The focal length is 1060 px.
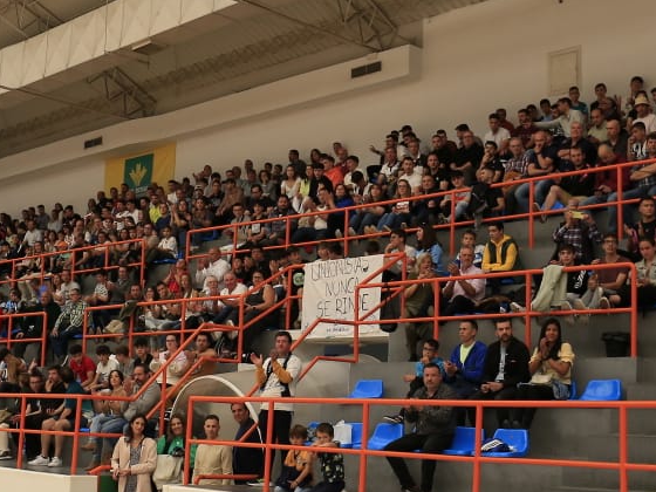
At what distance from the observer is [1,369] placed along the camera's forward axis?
15.6m

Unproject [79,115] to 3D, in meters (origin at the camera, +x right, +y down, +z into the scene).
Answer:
(-5.91, -3.10, 25.35)

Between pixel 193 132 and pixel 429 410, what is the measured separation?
47.0 ft

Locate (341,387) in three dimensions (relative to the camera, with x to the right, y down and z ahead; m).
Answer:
(0.15, 1.51, 11.25)

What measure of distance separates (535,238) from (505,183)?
2.44 feet

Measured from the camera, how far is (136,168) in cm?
2355

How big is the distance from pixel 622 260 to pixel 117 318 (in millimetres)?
8839

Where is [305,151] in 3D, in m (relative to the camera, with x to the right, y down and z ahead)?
(-0.42, -1.74, 19.72)

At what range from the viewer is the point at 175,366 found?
42.0ft

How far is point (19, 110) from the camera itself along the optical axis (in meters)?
26.4

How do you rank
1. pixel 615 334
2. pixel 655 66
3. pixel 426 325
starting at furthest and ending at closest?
1. pixel 655 66
2. pixel 426 325
3. pixel 615 334

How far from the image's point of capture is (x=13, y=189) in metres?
27.9

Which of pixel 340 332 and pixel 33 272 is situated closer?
pixel 340 332

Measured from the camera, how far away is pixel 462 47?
679 inches

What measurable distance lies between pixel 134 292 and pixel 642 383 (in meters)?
9.51

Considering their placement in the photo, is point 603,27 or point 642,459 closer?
point 642,459

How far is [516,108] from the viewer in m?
16.3

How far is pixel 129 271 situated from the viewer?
18143 mm

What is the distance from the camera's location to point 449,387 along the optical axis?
9.33 m

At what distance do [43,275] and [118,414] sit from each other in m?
7.10

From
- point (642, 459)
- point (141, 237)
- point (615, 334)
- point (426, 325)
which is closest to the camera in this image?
point (642, 459)

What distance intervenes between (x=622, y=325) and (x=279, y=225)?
7.69 meters

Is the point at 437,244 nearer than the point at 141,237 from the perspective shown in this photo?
Yes
